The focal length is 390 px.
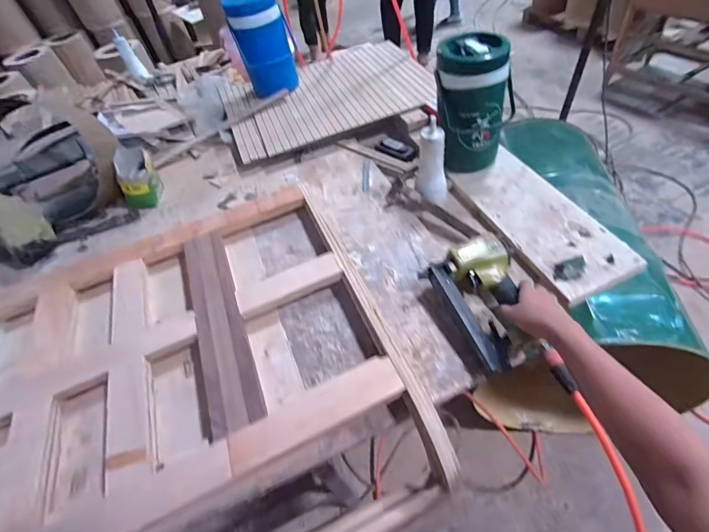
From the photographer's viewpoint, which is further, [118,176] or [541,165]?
[541,165]

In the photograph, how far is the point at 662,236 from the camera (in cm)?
157.1

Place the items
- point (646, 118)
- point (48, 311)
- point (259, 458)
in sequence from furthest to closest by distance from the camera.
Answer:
point (646, 118) → point (48, 311) → point (259, 458)

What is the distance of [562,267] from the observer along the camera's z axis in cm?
64.7

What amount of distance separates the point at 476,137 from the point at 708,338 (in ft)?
4.024

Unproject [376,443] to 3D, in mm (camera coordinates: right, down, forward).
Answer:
(75, 560, 1266)

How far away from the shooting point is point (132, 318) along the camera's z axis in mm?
674

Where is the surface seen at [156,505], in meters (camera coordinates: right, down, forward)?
(-0.236, 0.285, 0.499)

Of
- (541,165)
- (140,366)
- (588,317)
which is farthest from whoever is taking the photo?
(541,165)

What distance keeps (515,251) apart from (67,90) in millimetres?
1906

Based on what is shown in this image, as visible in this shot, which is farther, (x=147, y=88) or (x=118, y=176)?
(x=147, y=88)

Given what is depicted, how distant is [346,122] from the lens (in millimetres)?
982

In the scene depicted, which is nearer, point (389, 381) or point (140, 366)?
point (389, 381)

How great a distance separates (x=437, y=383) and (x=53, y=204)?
91.1 centimetres

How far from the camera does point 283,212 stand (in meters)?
0.845

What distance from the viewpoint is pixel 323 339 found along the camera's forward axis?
64.2cm

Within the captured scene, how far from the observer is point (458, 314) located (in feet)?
1.926

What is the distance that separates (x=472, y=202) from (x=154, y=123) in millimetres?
927

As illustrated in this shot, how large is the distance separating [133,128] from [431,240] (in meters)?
0.907

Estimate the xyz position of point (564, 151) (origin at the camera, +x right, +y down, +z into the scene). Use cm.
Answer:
(69.3, -37.8, 122.7)

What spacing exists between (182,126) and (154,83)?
0.622 meters

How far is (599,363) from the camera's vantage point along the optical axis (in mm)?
397

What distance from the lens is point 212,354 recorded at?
605mm
